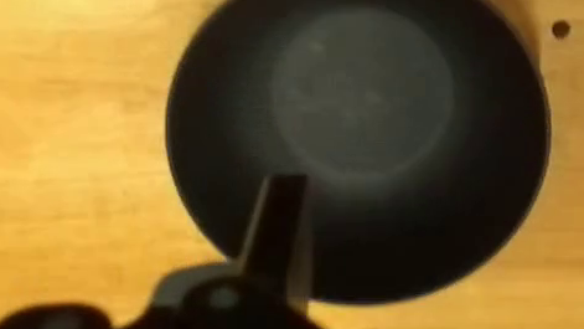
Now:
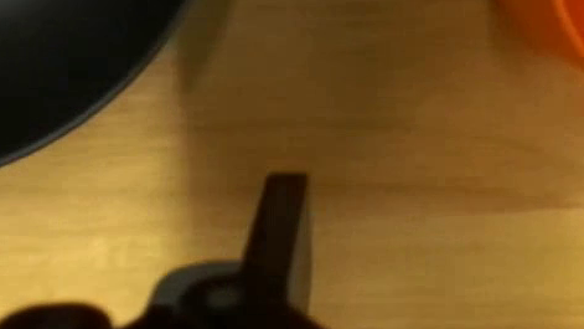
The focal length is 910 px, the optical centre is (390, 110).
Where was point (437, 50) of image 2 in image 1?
out of view
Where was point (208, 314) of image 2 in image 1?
on the gripper
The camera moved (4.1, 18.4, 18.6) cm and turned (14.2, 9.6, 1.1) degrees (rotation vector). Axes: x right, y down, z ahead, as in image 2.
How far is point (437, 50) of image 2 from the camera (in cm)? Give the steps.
Match in image 1: out of view, so can't triangulate
Depth by eye ≈ 29.6 cm
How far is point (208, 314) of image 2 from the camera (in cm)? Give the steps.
Match in image 1: it moves with the camera, so can't triangulate
Depth by eye ≈ 11.1 cm
